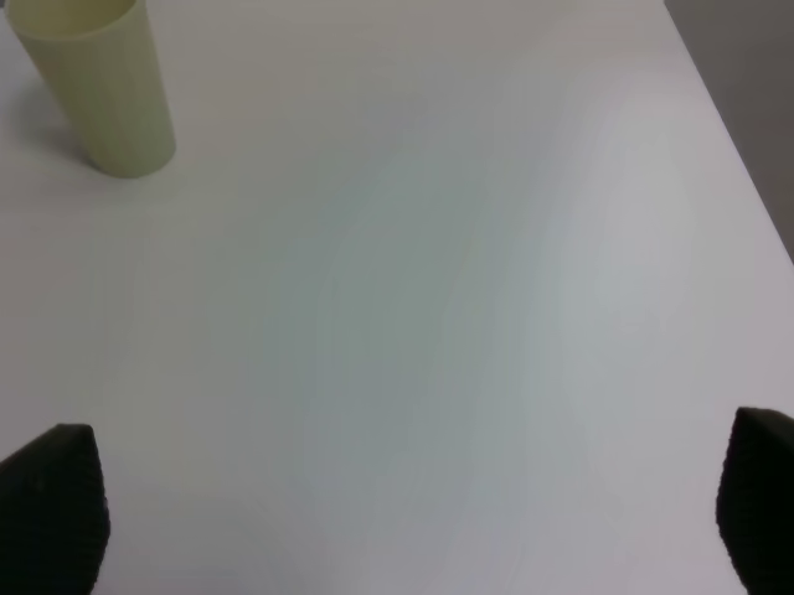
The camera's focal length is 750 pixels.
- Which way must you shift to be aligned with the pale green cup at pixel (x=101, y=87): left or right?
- Left
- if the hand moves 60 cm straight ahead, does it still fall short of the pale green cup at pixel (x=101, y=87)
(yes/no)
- No
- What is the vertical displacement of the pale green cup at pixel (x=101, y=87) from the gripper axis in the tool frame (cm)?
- Up 2.7 cm
